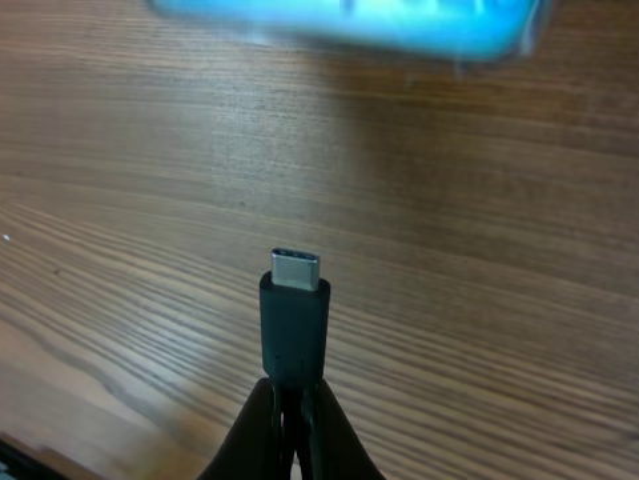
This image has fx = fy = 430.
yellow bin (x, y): Yellow bin not visible
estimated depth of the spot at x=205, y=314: 11.9 inches
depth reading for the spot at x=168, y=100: 11.7 inches
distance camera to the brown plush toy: Not in the image
